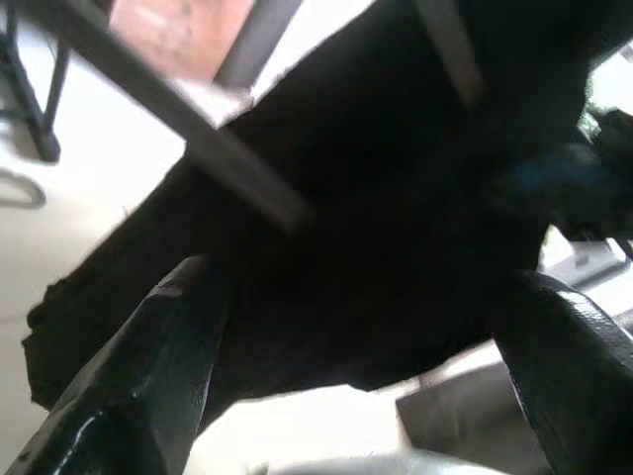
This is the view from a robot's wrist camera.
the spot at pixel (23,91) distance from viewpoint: 869 mm.
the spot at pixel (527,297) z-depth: 85 mm.
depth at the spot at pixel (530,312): 83 mm.
